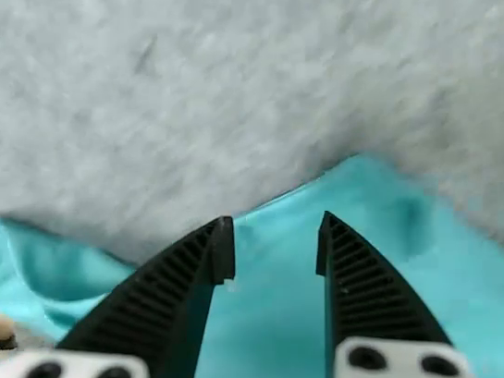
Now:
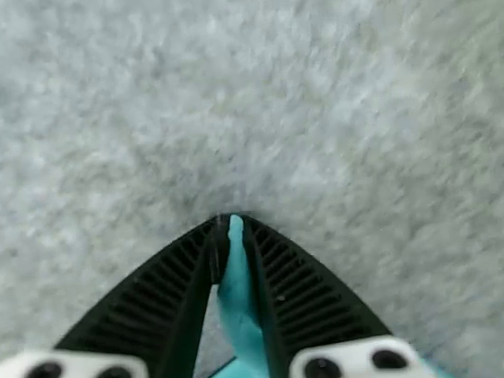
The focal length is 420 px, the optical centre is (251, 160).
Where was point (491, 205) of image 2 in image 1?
out of view
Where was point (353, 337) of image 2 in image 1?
on the gripper
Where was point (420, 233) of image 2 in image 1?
out of view
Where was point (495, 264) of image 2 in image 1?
out of view
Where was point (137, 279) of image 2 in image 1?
on the gripper
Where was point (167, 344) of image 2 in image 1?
on the gripper
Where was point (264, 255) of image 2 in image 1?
on the gripper
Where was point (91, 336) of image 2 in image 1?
on the gripper
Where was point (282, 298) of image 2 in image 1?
on the gripper
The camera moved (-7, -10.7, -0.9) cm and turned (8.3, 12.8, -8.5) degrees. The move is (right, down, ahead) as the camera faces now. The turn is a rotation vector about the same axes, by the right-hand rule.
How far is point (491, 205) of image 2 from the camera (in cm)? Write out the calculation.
Same point in image 1: out of view, so can't triangulate
Depth by eye ≈ 11.8 cm
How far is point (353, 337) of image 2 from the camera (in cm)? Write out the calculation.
Same point in image 1: it moves with the camera, so can't triangulate
Depth by eye ≈ 8.4 cm
